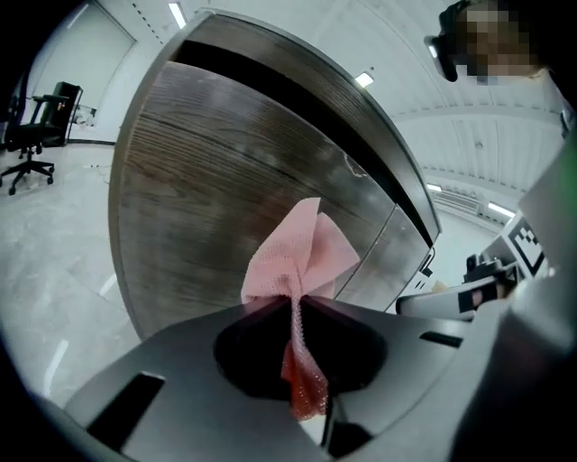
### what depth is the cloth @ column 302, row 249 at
11.4 centimeters

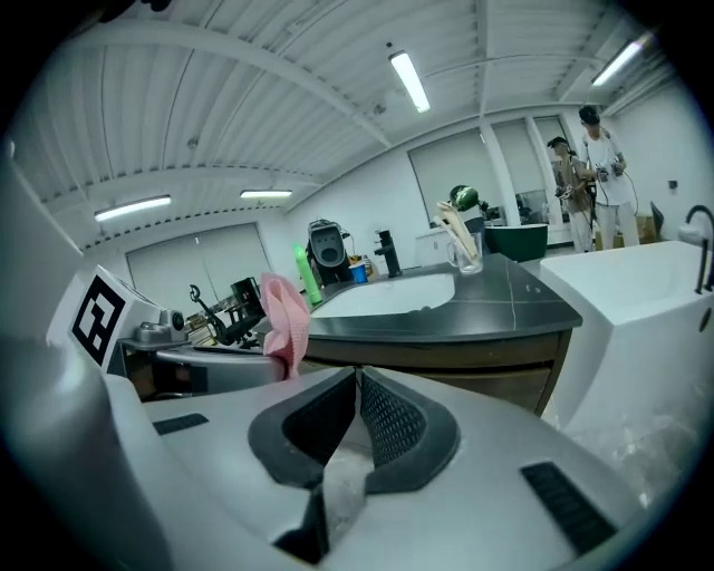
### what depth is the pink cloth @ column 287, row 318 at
13.4 centimeters

